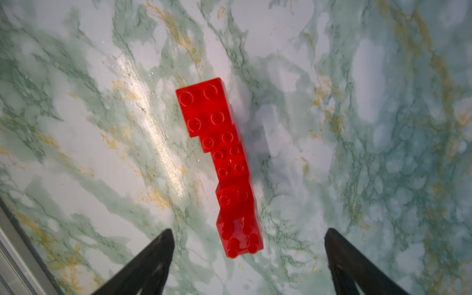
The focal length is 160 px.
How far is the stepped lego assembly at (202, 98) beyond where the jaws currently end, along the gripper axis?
about 5.0 cm
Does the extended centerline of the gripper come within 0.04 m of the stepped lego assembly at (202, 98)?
no
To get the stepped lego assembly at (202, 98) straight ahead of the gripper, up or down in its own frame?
up
